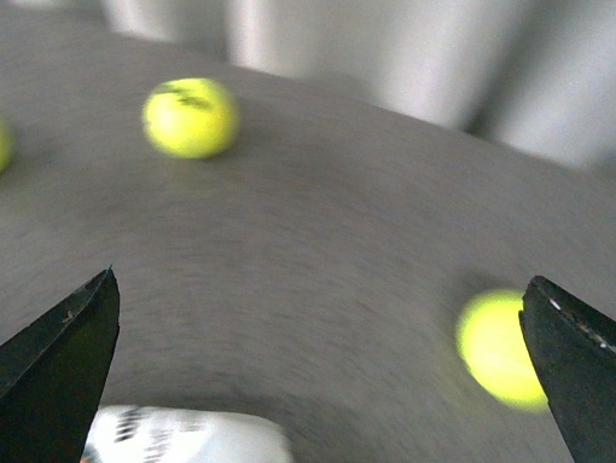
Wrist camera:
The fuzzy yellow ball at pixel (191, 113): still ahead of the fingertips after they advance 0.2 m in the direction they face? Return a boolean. true
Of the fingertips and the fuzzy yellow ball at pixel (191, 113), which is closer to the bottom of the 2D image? the fingertips
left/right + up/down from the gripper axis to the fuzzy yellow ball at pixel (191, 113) left: 7.4 cm and down: 7.7 cm
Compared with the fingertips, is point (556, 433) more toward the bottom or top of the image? bottom
